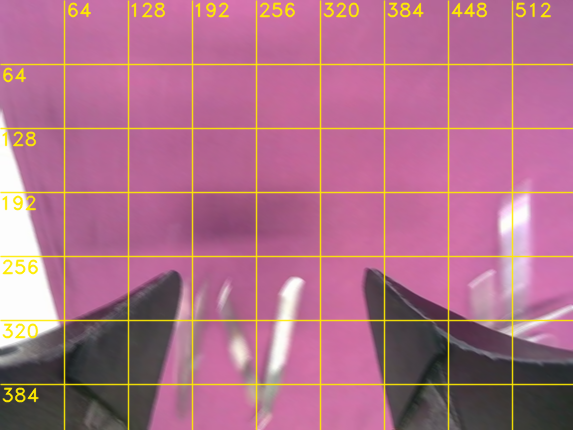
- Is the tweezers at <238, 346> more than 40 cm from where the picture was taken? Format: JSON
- {"result": false}
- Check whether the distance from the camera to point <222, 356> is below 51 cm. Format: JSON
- {"result": true}
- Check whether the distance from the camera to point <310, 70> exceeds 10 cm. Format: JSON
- {"result": true}
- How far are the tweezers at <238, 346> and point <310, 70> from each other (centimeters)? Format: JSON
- {"result_cm": 17.3}
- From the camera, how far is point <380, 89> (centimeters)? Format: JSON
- {"result_cm": 18.8}
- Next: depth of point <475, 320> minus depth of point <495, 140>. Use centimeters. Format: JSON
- {"result_cm": 4.5}
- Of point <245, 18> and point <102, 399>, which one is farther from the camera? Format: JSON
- {"result": "point <245, 18>"}
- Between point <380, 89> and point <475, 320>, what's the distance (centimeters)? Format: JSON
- {"result_cm": 18.0}
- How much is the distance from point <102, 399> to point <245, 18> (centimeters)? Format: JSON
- {"result_cm": 16.5}
